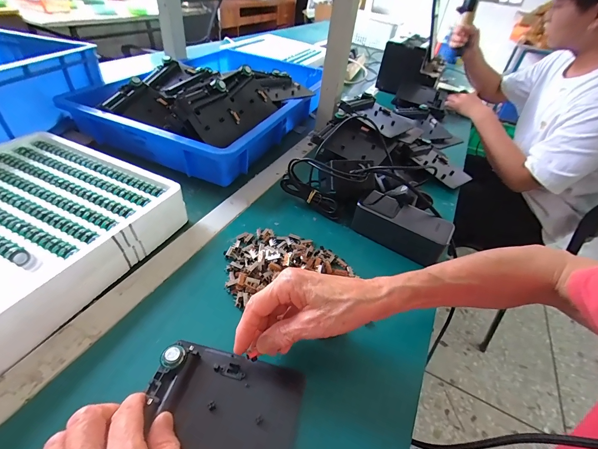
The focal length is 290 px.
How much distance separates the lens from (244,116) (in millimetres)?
571

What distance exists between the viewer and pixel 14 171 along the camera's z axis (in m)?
0.399

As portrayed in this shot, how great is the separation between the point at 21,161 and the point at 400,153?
0.616 meters

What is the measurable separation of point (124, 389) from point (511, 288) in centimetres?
38.5

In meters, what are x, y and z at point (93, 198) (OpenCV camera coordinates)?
(-0.261, -0.033, 0.373)

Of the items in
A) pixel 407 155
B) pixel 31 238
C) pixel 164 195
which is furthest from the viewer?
pixel 407 155

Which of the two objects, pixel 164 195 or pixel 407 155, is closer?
pixel 164 195

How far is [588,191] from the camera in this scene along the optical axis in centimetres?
80.7

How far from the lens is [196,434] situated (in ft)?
0.776

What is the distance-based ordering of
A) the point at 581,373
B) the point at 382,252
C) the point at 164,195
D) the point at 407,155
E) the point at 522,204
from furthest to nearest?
the point at 581,373, the point at 522,204, the point at 407,155, the point at 382,252, the point at 164,195

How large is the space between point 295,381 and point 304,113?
0.618 m

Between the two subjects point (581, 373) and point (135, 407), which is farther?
point (581, 373)

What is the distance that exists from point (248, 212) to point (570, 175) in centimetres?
79.9

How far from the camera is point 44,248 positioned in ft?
1.013

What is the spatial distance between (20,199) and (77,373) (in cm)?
23.3

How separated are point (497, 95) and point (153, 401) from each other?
1.381 meters

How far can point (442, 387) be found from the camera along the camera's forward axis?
40.82 inches

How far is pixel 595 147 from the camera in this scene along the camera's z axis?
69.0 cm

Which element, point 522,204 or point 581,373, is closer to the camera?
point 522,204

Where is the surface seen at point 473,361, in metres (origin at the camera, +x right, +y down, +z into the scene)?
(0.661, 0.521, 1.116)

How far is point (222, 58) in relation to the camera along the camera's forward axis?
0.916m

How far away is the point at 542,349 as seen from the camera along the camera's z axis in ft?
3.948

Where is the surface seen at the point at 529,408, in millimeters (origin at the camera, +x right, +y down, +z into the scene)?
(798, 636, 1018)
